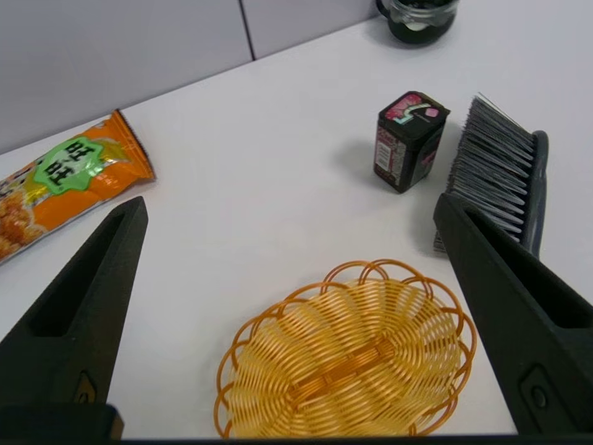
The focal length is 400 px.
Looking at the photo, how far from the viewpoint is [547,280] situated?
9.1 centimetres

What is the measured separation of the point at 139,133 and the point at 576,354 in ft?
1.62

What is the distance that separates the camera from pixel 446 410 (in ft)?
0.85

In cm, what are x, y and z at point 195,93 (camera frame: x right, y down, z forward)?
(-13.1, -16.7, 50.8)

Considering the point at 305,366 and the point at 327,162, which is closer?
the point at 305,366

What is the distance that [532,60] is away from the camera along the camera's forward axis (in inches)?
18.28

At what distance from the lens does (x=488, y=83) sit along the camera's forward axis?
17.83 inches

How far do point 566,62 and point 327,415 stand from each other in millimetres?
446

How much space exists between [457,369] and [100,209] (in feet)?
1.23

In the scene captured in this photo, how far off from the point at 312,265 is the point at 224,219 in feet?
0.34

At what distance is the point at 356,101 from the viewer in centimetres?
46.3

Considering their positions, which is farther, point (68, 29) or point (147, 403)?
point (68, 29)

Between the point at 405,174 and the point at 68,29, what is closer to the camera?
the point at 405,174

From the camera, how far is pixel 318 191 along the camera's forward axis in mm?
403

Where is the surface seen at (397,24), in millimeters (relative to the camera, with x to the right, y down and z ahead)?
(119, -235, 485)

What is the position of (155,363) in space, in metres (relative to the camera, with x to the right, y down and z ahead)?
(-0.121, 0.121, 0.332)

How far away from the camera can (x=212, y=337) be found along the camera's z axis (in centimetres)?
33.8

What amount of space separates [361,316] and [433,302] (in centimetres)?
5.4

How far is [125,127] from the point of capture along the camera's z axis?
43.8 centimetres

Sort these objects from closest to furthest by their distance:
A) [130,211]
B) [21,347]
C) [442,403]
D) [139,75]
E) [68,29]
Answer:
1. [21,347]
2. [130,211]
3. [442,403]
4. [68,29]
5. [139,75]

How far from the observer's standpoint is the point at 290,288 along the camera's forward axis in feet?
1.16

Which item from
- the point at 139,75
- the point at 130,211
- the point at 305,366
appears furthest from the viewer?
the point at 139,75

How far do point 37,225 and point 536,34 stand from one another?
594 millimetres
